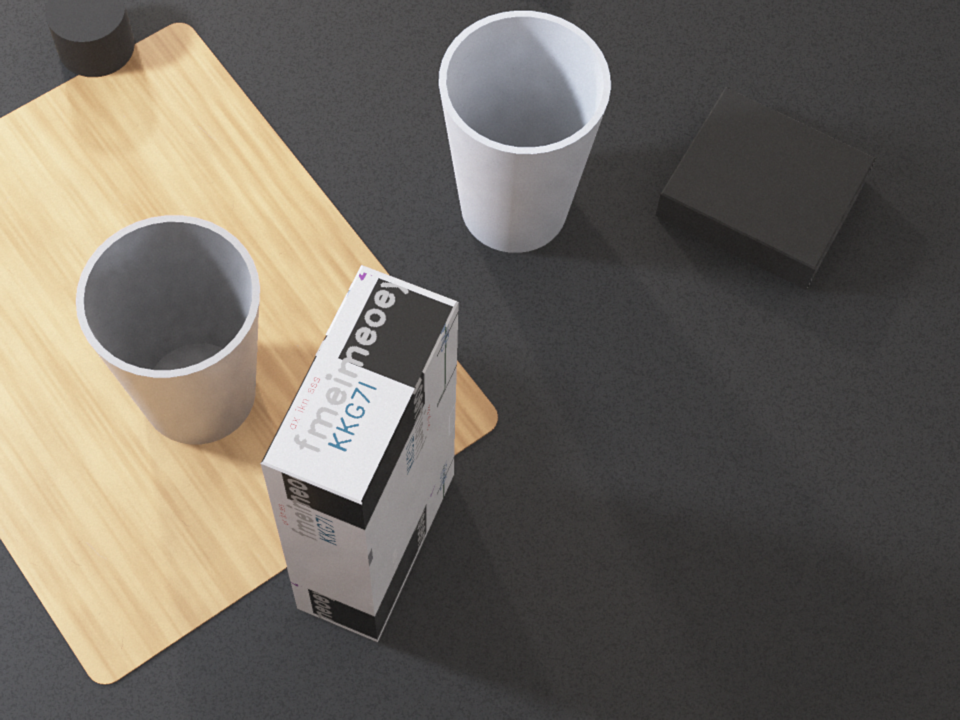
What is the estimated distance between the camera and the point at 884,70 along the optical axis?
849 millimetres

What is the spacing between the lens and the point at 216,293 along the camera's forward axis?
729 millimetres

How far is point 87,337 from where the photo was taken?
2.185 feet

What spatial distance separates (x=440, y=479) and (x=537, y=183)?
135 millimetres

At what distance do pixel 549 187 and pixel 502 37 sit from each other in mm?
70

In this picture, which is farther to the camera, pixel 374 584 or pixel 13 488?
pixel 13 488

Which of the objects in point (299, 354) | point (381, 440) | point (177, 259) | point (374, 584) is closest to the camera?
point (381, 440)

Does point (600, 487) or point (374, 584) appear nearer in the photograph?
point (374, 584)

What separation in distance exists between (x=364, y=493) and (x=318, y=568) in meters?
0.099

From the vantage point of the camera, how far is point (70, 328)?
2.540 feet

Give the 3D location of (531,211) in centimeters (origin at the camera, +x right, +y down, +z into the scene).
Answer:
(2.3, -6.7, 75.5)

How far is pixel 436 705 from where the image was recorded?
0.705 m

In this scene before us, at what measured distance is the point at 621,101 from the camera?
83.7 cm

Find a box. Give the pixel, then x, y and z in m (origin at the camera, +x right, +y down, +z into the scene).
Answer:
(366, 451), at (-0.039, 0.031, 0.569)

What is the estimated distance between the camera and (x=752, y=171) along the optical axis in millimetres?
795

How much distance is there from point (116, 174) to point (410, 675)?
28.6 centimetres

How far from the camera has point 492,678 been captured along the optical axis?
2.329ft

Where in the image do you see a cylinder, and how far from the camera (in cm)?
(91, 35), 80.9 cm

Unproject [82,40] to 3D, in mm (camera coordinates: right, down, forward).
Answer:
(-192, -154, 807)
